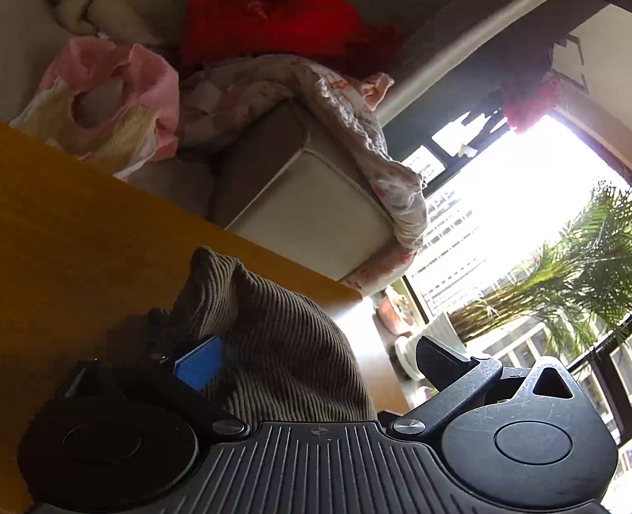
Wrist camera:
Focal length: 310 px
How far away from the viewer does the spot at column 298, row 3 sit, in centimetres? 55.6 cm.
The spot at column 523, row 111 and the spot at column 266, row 212: which of them is farther from the lens? The spot at column 523, row 111.
Estimate the camera's range to the spot at column 234, row 296. Use centimetres. 14.5 cm.
For the spot at column 163, row 234 and the spot at column 429, row 353, how much farther from the camera is the first, in centimetres? 12.9 cm.
